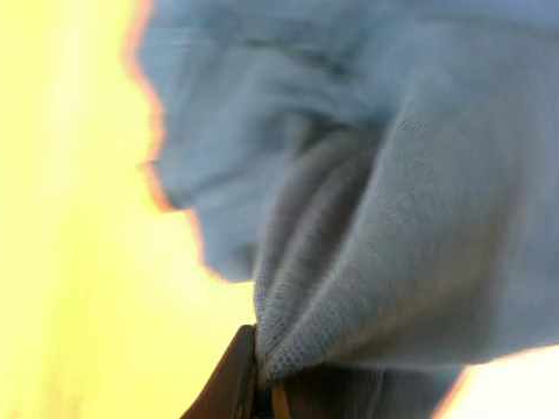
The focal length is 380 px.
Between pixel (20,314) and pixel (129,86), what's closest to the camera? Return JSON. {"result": "pixel (129,86)"}
